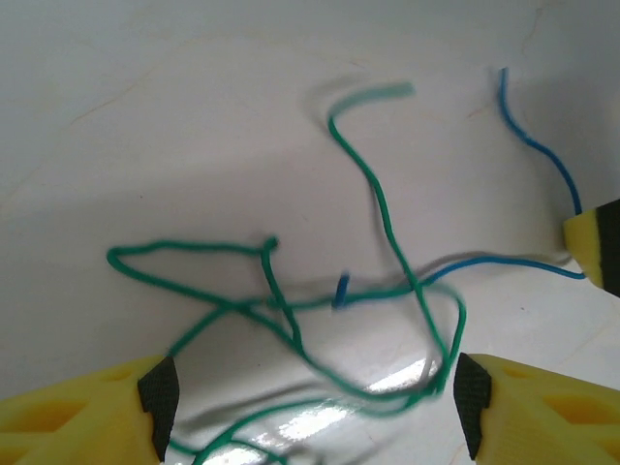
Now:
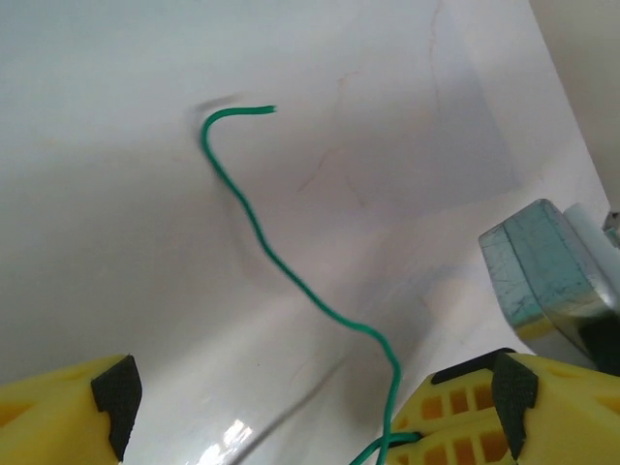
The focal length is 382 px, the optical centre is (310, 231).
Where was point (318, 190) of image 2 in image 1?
[486, 121]
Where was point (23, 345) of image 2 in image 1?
[207, 188]
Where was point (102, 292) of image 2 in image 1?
[270, 163]
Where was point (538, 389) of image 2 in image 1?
on the gripper
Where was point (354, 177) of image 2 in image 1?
[530, 117]
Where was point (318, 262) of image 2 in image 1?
[472, 193]
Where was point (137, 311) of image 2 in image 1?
[294, 188]
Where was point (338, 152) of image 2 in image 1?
[517, 87]
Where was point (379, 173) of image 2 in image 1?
[563, 119]
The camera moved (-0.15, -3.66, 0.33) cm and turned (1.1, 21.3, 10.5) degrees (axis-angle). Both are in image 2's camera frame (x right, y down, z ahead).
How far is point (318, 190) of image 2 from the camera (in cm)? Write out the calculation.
Same point in image 1: (486, 121)
Lens distortion: small
With the camera's turn undone = (486, 121) rotated by (-1.1, -21.3, -10.5) degrees = (313, 122)
Shift in y = 122 - 190 = -68 px
Pixels from centre = 122 - 231 = -109 px
Depth = (focal length * move down - pixels from centre * move ahead) / shift = (382 * (-3.66) - (-109) * 0.33) / (-68) = (-1398.12 - (-35.97)) / (-68) = -1362.15 / (-68) = 20.0 cm
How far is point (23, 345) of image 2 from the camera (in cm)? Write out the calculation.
Same point in image 1: (207, 188)
Lens distortion: small
With the camera's turn undone = (207, 188) rotated by (-1.1, -21.3, -10.5) degrees = (22, 226)
Shift in y = 226 - 345 = -119 px
Pixels from centre = 226 - 231 = -5 px
Depth = (focal length * move down - pixels from centre * move ahead) / shift = (382 * (-3.66) - (-5) * 0.33) / (-119) = (-1398.12 - (-1.65)) / (-119) = -1396.47 / (-119) = 11.7 cm
